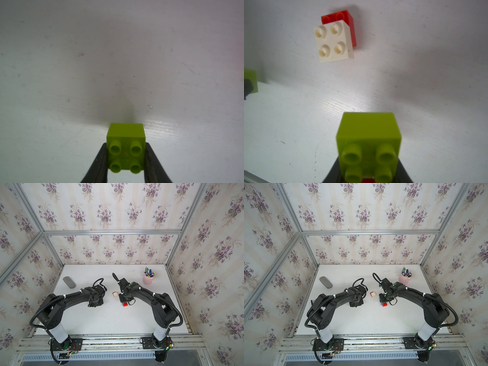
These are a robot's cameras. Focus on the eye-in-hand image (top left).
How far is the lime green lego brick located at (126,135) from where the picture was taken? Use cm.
around 8.5 cm
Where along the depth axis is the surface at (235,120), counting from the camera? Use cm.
around 10.4 cm
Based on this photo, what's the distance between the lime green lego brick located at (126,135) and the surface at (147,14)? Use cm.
around 10.0 cm
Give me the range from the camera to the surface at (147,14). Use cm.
around 8.9 cm
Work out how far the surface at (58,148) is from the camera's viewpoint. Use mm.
around 129 mm
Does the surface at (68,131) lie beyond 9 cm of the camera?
yes
